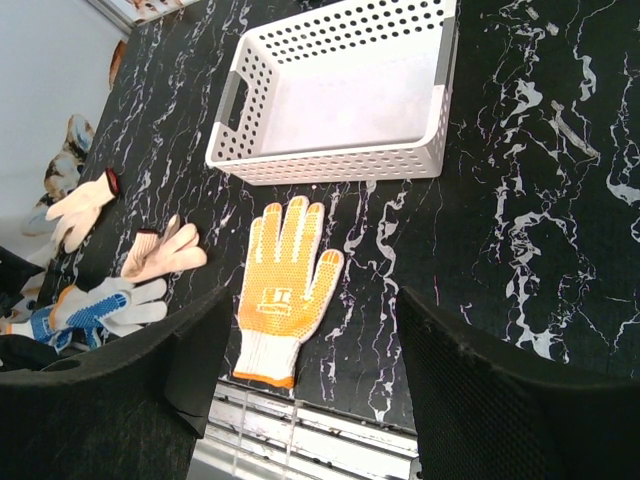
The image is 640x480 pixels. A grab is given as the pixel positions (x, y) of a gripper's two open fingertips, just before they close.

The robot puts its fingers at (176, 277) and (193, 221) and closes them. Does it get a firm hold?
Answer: Yes

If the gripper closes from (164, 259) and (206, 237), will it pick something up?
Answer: No

